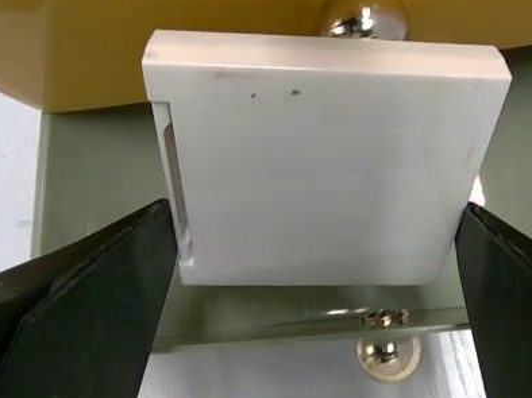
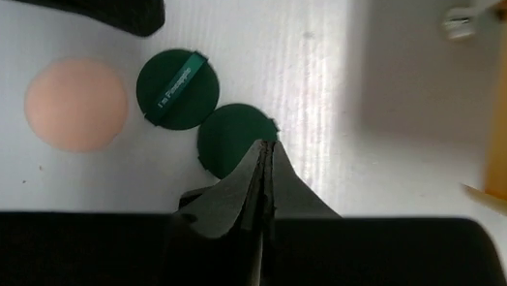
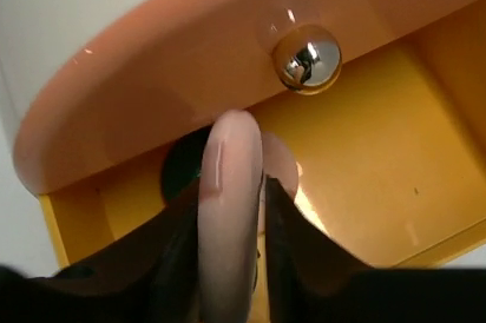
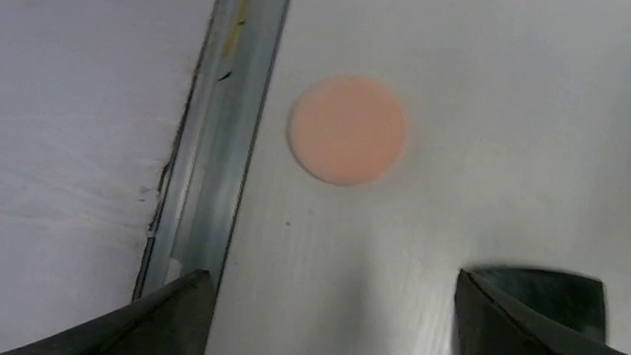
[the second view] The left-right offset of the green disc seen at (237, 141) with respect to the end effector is one inch to the left.
